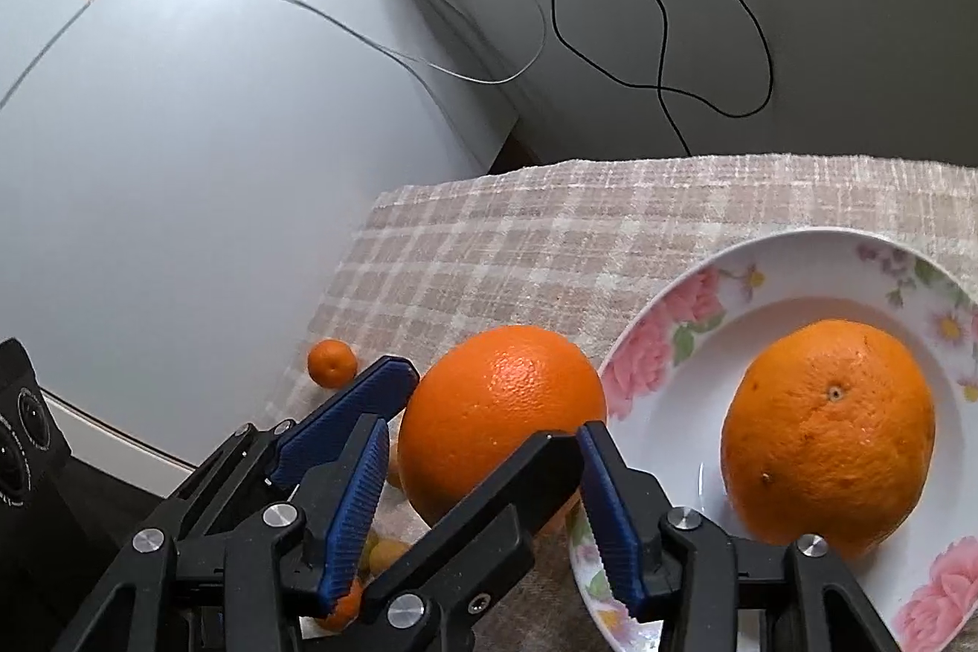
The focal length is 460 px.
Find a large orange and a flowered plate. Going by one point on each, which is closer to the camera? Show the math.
Large orange: at (508, 384), depth ≈ 12.8 cm
Flowered plate: at (673, 371), depth ≈ 17.3 cm
Compare the depths: 12.8 < 17.3
Closer to the camera: large orange
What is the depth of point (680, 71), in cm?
43.3
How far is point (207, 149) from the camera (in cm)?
36.3
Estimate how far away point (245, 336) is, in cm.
41.2
